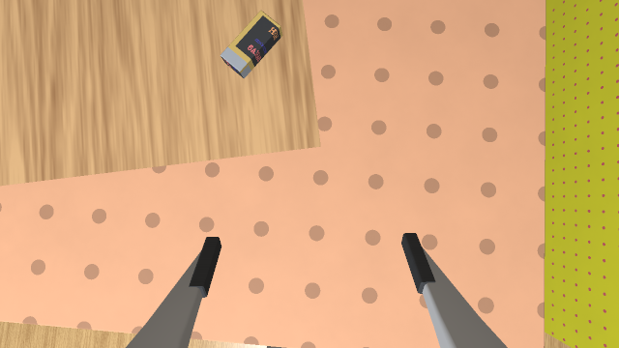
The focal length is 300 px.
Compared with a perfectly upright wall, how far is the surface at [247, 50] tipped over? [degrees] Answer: 90
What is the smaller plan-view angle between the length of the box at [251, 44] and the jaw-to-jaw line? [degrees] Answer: 48
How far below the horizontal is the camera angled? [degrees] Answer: 85
